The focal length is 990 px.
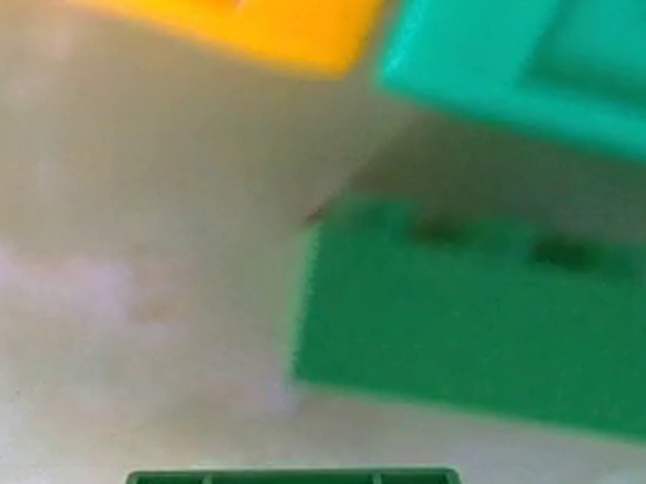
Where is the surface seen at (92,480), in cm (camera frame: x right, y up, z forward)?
(-3.5, -3.6, 14.8)

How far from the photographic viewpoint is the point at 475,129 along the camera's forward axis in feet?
0.495

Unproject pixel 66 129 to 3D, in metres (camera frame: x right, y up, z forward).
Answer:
(-0.039, 0.017, 0.146)

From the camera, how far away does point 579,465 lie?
15.4 centimetres

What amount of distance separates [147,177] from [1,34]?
0.102 feet

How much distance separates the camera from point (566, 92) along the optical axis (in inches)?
4.51

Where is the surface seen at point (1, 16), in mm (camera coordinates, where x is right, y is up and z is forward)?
(-49, 34, 145)

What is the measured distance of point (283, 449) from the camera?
0.494 feet

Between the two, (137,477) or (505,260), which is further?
(505,260)

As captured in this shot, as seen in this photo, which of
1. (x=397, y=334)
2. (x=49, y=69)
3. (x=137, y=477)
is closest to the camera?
(x=137, y=477)

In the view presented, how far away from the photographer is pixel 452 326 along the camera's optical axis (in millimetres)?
120

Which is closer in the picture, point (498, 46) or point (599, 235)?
point (498, 46)

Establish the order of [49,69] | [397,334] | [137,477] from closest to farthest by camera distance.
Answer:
[137,477] → [397,334] → [49,69]

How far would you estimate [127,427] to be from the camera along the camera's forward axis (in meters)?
0.148

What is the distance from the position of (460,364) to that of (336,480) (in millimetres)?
32

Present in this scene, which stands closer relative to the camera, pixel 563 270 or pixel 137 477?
pixel 137 477

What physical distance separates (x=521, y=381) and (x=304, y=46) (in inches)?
1.89

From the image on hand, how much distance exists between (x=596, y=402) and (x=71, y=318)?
0.076 meters

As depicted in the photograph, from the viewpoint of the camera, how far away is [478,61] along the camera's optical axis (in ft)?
0.366

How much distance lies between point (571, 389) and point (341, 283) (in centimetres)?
3.1

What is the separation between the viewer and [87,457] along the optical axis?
0.148 m

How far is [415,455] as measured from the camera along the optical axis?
15.2 centimetres
